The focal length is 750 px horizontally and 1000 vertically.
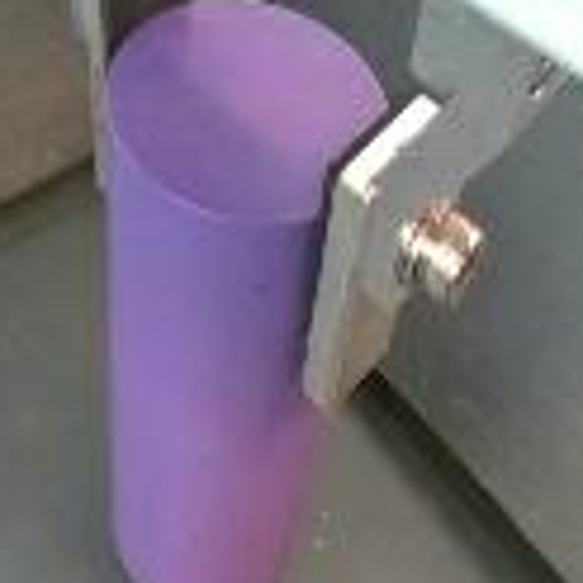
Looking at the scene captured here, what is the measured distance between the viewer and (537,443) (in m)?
0.204

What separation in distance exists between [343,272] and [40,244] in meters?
0.156

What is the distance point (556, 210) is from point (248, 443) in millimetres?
109

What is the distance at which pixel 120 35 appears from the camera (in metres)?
0.146

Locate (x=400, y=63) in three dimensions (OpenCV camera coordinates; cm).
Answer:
(3.2, -5.2, 24.1)

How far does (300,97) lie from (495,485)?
10.7cm

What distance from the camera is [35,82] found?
249mm

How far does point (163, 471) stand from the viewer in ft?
0.519

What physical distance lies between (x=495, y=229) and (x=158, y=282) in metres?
0.120

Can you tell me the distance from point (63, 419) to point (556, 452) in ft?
0.444

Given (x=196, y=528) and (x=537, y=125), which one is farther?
(x=537, y=125)

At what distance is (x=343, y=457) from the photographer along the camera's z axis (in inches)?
8.66

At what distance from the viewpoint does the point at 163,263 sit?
128 mm

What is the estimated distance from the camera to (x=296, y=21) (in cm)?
15.6

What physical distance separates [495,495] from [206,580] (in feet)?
0.269

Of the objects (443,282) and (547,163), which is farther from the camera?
(547,163)

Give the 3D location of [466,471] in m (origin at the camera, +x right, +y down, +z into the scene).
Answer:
(0.048, 0.038, 0.212)

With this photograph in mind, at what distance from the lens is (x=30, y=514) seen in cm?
19.0

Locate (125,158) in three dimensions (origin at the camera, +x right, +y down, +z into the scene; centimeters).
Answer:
(-2.8, -1.7, 12.6)

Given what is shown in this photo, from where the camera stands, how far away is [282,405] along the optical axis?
14.9 centimetres

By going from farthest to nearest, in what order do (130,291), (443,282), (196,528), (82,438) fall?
(82,438) > (196,528) > (130,291) > (443,282)

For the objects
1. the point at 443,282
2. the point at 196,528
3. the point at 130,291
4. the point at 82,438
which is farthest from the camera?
the point at 82,438

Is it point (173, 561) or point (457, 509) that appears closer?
point (173, 561)
